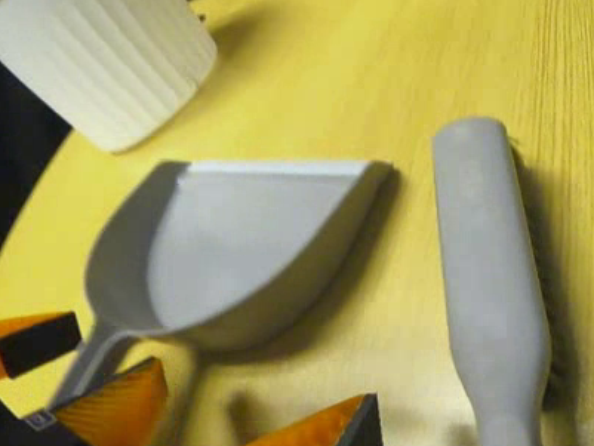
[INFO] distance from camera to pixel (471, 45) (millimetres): 323
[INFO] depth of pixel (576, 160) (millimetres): 221
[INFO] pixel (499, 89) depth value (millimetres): 282
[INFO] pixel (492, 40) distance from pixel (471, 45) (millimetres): 17
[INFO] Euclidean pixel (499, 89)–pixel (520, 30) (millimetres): 78
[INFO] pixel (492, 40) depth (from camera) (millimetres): 314
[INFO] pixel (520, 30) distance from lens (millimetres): 305
